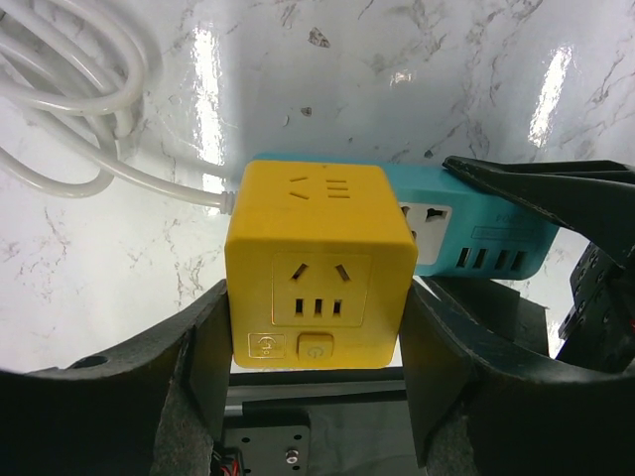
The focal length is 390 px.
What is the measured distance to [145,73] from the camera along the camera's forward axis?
18.1 cm

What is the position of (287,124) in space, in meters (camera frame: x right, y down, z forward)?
(-0.018, -0.059, 0.199)

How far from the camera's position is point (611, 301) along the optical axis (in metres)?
0.139

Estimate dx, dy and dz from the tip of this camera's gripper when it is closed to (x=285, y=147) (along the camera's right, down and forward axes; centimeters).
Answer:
(-1.8, -6.7, 5.5)

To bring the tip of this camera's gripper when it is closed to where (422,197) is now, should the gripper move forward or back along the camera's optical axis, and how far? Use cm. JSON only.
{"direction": "forward", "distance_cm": 3.0}

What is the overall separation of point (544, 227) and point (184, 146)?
0.186 metres

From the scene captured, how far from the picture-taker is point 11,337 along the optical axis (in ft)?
0.797

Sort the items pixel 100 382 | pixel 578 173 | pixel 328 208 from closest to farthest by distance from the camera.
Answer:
pixel 100 382 < pixel 328 208 < pixel 578 173

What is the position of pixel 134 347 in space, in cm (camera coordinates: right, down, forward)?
(-4.1, 2.3, 8.3)

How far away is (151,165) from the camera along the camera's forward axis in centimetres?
20.1

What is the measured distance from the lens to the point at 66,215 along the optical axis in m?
0.209

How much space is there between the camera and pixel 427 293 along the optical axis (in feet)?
0.409

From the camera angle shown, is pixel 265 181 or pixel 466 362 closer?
pixel 466 362

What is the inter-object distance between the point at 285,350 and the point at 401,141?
0.130 m

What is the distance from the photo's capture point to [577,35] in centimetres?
19.3

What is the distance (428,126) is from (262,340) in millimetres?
143

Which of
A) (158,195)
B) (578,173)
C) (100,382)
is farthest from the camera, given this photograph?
(158,195)

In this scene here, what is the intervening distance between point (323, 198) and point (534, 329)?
126 millimetres

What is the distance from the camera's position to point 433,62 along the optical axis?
192 millimetres

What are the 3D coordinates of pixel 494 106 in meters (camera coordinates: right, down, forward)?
(0.092, -0.071, 0.206)

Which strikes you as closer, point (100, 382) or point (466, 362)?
point (100, 382)

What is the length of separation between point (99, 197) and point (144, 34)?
3.43 inches

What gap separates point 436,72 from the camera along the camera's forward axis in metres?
0.195

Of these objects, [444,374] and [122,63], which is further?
[122,63]

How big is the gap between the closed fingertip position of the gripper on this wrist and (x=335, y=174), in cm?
4.4

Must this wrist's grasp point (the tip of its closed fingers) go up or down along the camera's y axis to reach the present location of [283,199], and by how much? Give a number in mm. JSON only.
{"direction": "up", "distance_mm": 32}

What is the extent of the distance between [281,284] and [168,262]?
13.3 centimetres
